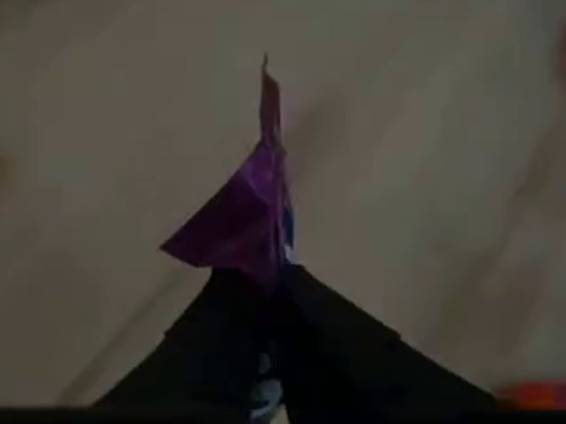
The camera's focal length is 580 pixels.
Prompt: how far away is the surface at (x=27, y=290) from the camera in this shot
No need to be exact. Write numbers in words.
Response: one hundred ninety-nine millimetres

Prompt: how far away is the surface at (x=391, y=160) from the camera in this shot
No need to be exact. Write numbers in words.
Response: three hundred seventeen millimetres

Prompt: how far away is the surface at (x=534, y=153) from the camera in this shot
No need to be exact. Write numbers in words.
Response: three hundred ninety-six millimetres

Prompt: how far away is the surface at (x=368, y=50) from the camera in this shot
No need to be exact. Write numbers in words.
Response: three hundred twenty-three millimetres

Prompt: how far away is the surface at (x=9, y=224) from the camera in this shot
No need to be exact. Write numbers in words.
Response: one hundred ninety-nine millimetres

